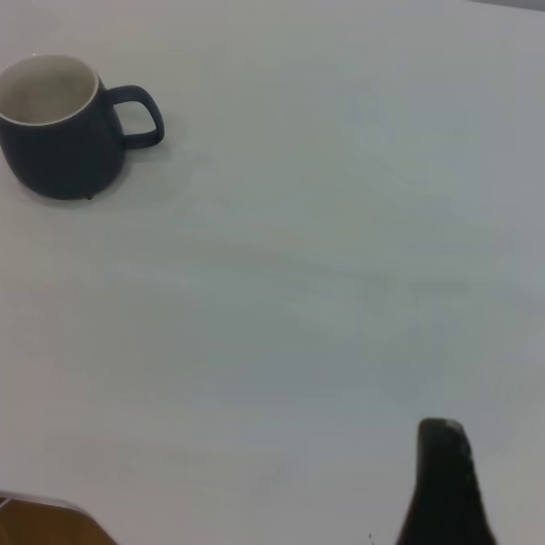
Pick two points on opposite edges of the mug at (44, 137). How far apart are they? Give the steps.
Actual size: about 9.8 cm
Edges: (10, 167), (103, 88)
Size in the image = sqrt((103 - 10)^2 + (167 - 88)^2) = 122 px
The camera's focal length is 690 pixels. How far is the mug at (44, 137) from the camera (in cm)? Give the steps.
Distance = focal length * actual size / size in the image = 690 * 9.8 / 122 = 55.4 cm
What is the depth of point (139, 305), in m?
0.52
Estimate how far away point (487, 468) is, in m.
0.46
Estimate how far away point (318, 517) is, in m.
0.44
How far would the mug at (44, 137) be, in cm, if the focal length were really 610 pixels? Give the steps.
Distance = focal length * actual size / size in the image = 610 * 9.8 / 122 = 49.0 cm
